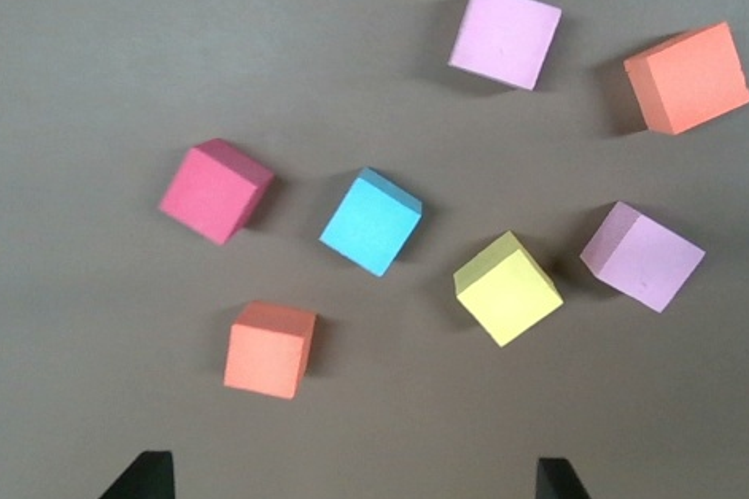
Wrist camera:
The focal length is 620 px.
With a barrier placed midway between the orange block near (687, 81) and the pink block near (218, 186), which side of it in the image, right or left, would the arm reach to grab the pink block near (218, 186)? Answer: left
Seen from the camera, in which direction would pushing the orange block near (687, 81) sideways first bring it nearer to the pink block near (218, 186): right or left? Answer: left
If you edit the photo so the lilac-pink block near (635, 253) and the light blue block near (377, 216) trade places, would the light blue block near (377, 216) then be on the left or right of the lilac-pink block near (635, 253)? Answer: right
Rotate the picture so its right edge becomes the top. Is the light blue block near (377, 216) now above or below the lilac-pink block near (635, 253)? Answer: below
